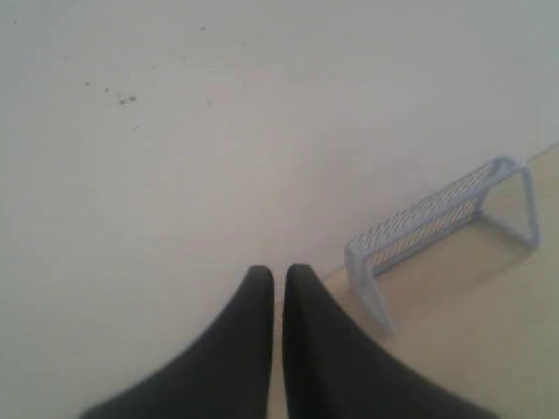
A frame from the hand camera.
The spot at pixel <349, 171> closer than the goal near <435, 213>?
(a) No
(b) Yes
(a) No
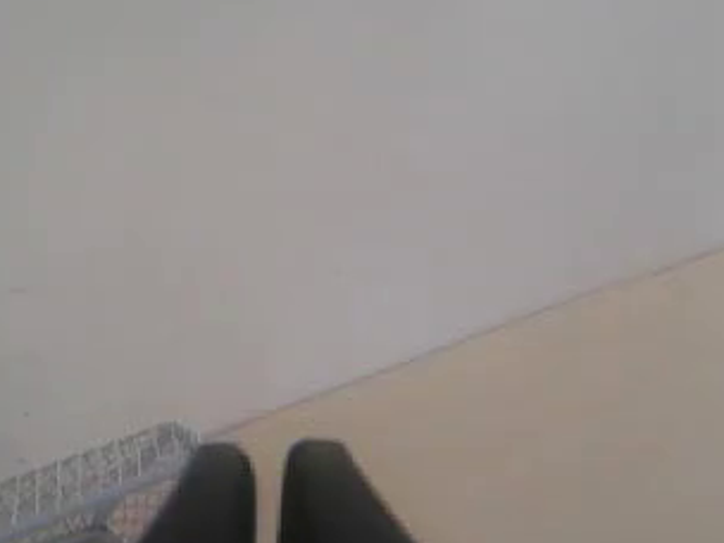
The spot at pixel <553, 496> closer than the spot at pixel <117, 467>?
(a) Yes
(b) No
(b) No
